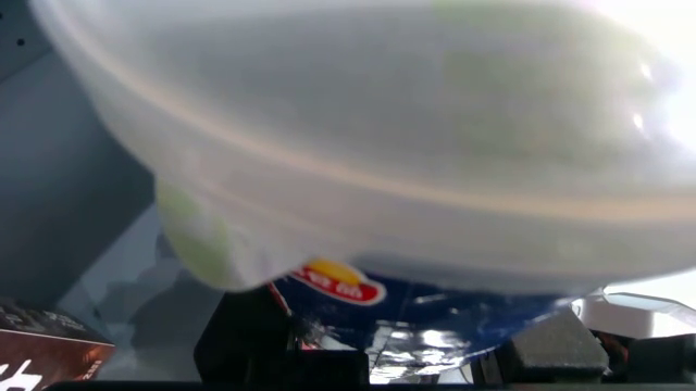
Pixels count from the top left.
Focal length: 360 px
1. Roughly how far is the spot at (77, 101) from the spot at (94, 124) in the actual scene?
The distance is about 1.0 in.
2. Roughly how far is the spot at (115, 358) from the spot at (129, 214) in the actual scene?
The distance is about 3.7 in.
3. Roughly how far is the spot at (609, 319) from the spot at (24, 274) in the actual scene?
The distance is about 19.6 in.
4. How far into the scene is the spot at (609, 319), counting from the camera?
Somewhere near 14.4 in.
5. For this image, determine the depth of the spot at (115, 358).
8.4 in or so.
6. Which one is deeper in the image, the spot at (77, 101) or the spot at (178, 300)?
the spot at (77, 101)
